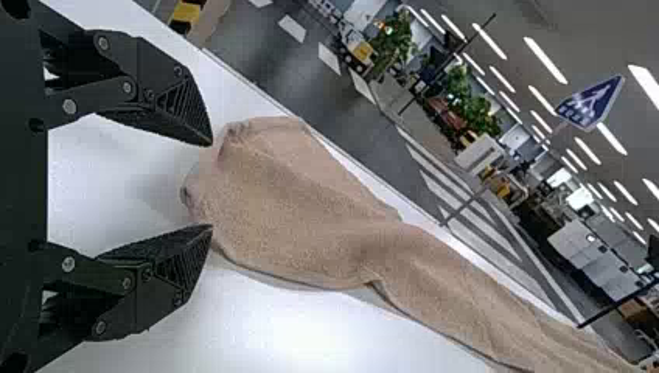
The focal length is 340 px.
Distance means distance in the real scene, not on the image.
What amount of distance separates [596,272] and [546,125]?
3501mm

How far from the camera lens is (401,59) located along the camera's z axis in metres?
8.421

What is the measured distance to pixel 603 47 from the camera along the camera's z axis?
4094 mm

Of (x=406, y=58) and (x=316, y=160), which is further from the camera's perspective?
(x=406, y=58)

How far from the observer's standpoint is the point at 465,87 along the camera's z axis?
8.547 meters

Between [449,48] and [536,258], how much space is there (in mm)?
4385

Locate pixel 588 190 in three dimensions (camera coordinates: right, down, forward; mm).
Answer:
(6150, 128, 7927)

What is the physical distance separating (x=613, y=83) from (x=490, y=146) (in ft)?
14.867

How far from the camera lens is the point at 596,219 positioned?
7.735 meters

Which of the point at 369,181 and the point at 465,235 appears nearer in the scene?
the point at 369,181

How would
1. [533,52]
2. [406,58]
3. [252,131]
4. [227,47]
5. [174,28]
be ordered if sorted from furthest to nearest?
[406,58]
[533,52]
[227,47]
[174,28]
[252,131]

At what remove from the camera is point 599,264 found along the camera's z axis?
7.208 metres

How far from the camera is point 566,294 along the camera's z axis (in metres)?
5.883

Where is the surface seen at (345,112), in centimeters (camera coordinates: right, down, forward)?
(22.0, -99.1, 461.4)

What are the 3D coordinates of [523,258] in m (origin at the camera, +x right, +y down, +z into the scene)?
(3.263, 1.246, 5.644)

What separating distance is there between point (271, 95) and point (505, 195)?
729.1 centimetres

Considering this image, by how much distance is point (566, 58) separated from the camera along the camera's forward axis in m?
5.192

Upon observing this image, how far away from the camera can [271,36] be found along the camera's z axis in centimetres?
486.2

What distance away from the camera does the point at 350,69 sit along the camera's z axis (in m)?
8.021

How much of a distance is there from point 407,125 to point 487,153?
177.9cm

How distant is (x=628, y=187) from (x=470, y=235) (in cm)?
578.7

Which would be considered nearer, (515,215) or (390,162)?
(390,162)

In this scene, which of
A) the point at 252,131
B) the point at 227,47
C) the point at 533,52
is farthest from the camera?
the point at 533,52
